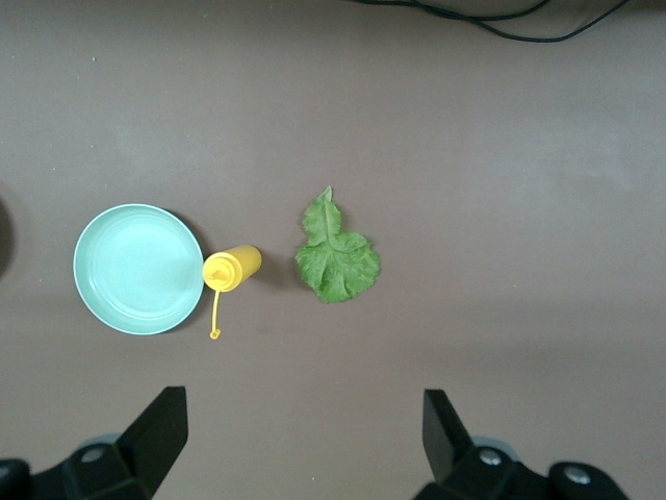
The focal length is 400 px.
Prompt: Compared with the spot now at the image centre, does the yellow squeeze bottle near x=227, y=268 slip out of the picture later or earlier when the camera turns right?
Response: earlier

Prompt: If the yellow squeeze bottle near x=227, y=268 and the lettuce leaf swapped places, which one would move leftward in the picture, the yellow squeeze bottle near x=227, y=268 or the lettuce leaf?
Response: the lettuce leaf

